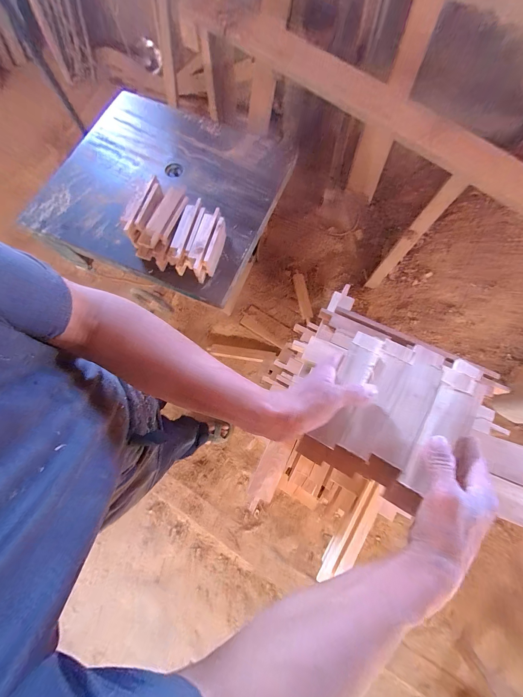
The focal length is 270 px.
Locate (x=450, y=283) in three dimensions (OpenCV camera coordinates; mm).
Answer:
(975, -336, 1369)

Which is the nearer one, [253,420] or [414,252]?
[253,420]

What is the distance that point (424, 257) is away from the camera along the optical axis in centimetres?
139.5

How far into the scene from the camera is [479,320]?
4.382 feet

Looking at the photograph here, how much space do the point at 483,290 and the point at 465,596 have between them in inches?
54.00

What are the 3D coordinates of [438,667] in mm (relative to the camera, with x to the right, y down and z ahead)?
(719, 1292, 1078)

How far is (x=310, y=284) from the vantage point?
4.870ft

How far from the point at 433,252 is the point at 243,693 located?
166.1 cm

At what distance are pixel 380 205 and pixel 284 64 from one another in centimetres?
90.2

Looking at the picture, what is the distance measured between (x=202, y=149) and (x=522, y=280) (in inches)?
58.20

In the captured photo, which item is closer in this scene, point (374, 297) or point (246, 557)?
point (246, 557)

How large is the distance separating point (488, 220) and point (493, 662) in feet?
6.393

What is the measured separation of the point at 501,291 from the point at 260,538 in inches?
63.66

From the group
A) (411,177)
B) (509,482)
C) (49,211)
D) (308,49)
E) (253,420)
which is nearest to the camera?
(253,420)

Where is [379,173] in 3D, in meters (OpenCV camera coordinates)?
(0.693, -1.028, 1.559)

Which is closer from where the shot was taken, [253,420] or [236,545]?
[253,420]

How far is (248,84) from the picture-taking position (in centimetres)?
176.8

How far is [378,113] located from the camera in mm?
917

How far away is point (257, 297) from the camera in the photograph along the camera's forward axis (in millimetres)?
1481

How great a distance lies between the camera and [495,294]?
1.276m

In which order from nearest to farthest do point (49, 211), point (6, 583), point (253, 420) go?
point (6, 583), point (253, 420), point (49, 211)

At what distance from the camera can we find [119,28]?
178.3 cm

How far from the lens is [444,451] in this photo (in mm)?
286
